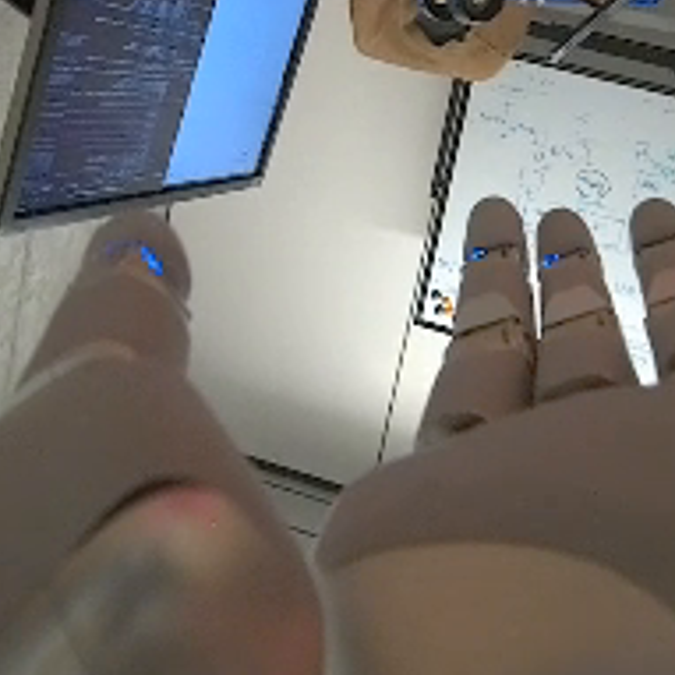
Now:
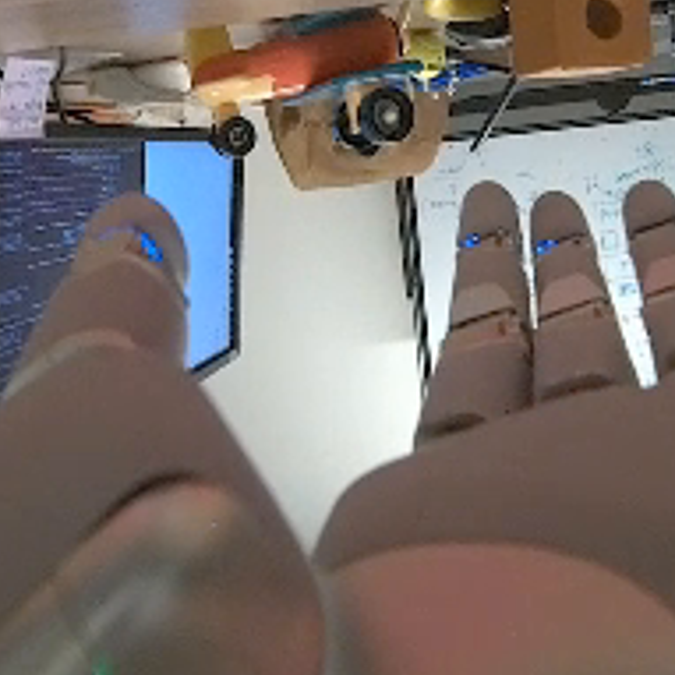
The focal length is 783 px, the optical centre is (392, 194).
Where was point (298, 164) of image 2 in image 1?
[365, 27]
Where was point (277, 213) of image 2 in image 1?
[332, 66]
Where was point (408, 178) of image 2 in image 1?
[466, 81]
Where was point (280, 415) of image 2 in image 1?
[280, 261]
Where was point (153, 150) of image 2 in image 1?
out of view
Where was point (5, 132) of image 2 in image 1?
out of view
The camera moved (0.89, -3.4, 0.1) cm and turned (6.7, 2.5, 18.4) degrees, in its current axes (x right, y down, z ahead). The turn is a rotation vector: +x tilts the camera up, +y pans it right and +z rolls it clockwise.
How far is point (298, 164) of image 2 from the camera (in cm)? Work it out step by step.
Same point in image 1: (365, 27)
Lens distortion: small, but non-square pixels can throw off triangulation
Depth ~ 200.3 cm
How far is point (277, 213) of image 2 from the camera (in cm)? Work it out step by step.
Same point in image 1: (332, 66)
Lens distortion: small, but non-square pixels can throw off triangulation
Depth ~ 246.8 cm
